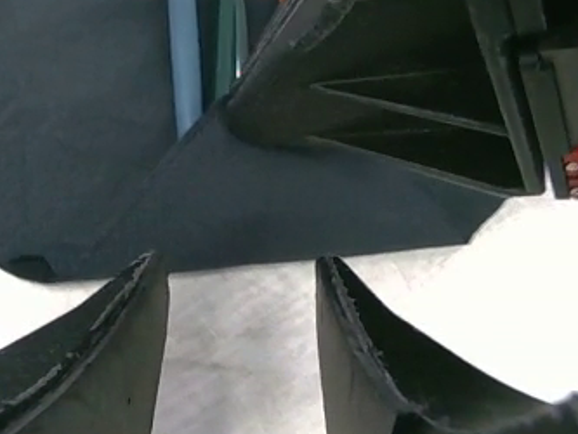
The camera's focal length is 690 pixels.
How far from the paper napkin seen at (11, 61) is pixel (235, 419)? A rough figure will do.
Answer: approx. 12 cm
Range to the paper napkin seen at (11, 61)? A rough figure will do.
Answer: approx. 20 cm
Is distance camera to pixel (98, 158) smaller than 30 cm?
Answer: yes
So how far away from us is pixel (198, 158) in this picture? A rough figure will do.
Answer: approx. 20 cm
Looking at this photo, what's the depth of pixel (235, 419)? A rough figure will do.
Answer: approx. 21 cm
